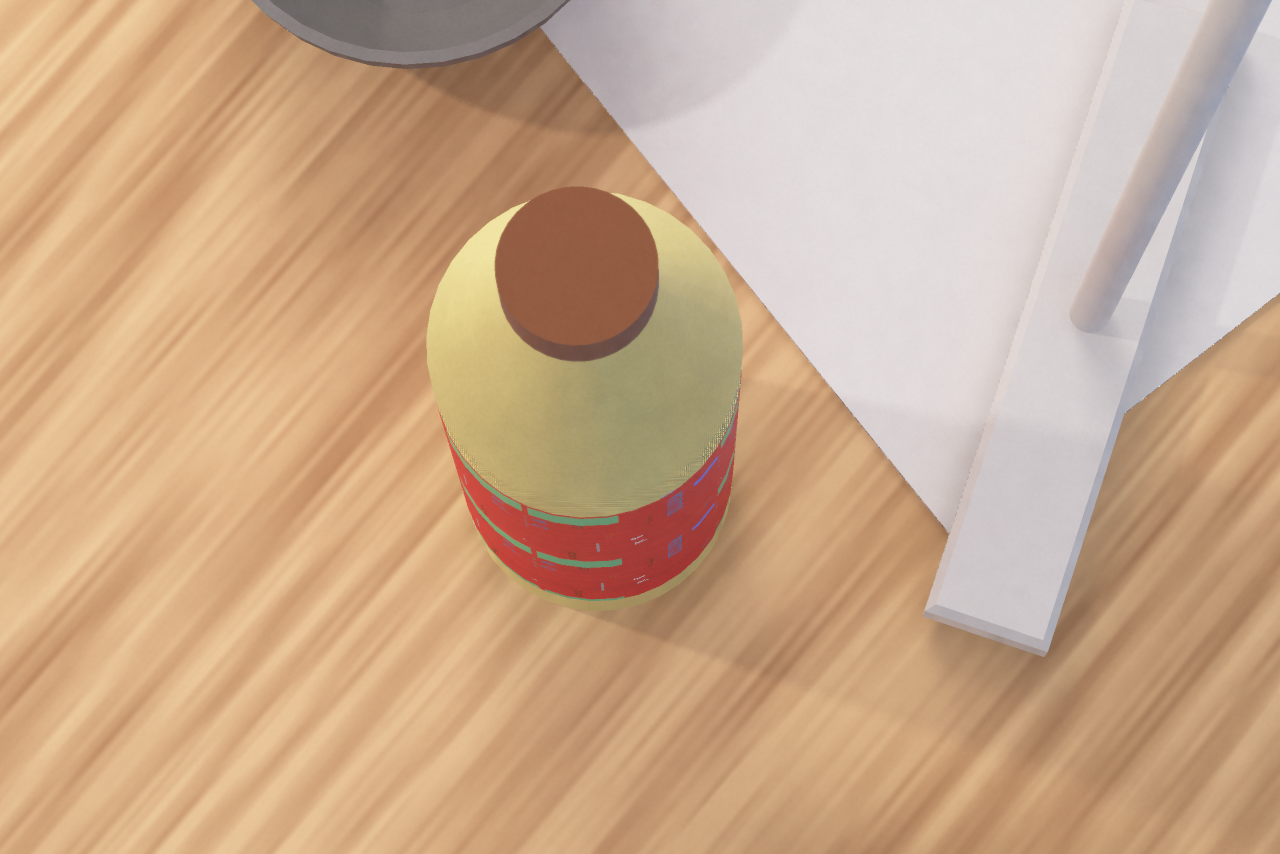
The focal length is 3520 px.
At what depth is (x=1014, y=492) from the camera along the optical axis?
82.3 cm

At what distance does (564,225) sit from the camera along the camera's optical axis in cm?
64.4

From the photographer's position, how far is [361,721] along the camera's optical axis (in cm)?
82.6

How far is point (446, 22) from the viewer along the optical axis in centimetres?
85.2

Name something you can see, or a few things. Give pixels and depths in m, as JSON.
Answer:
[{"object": "bottle", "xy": [589, 394], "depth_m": 0.668}]

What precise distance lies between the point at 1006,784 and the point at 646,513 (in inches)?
5.73

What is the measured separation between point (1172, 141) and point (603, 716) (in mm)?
222

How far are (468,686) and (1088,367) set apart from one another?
6.46 inches

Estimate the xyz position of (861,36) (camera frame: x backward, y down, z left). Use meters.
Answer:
(-0.859, -0.095, -0.054)

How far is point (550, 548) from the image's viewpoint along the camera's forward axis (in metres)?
0.756

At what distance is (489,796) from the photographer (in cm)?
82.2

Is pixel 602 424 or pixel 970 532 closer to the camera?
pixel 602 424

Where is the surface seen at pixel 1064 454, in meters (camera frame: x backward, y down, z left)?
(-0.824, 0.006, -0.099)

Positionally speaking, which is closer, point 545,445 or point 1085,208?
point 545,445

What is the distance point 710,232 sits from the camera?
849 mm

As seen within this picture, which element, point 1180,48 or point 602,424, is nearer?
point 602,424

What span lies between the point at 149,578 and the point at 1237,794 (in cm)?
26.1

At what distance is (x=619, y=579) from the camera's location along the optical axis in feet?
2.594
